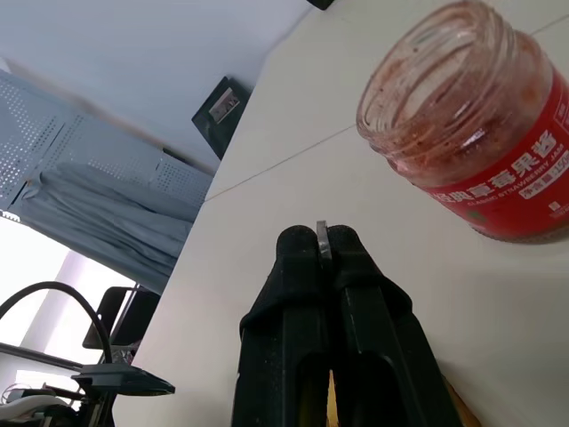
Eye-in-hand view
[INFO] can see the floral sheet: no
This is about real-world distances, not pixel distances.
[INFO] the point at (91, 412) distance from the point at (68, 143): 129.1 cm
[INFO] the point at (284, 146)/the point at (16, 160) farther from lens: the point at (16, 160)
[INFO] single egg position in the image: no single egg in view
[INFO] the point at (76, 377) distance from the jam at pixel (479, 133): 26.7 cm
